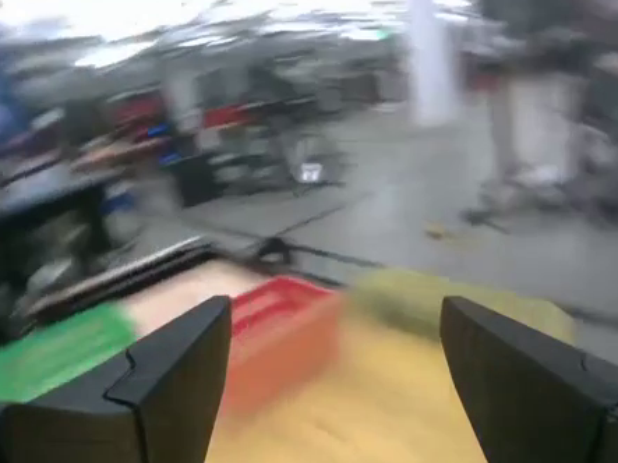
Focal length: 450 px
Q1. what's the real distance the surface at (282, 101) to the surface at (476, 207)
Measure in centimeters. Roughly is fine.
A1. Around 249cm, point to point.

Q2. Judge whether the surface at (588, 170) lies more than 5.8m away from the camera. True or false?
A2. false

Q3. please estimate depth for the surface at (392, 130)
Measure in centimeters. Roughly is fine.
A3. Looks like 533cm.

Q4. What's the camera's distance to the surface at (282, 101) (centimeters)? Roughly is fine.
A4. 485cm.

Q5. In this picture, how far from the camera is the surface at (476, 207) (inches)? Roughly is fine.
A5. It's about 128in away.

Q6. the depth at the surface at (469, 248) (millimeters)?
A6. I'd say 2681mm.

